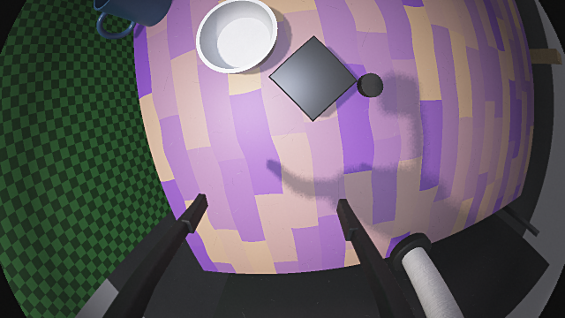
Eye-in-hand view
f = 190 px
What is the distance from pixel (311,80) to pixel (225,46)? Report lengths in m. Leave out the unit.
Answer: 0.129
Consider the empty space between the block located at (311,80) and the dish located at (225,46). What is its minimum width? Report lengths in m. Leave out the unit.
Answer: 0.021
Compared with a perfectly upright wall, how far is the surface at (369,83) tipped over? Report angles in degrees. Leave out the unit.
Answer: 90
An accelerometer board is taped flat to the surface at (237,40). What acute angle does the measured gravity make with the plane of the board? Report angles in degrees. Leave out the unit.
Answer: 90
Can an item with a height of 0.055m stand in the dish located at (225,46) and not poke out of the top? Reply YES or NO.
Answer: NO
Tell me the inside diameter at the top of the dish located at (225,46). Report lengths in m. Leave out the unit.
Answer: 0.085
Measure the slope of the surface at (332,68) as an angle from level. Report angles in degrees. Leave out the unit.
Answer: 0
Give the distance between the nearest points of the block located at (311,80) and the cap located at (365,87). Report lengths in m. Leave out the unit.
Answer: 0.018
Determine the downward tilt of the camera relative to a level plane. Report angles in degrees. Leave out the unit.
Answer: 72
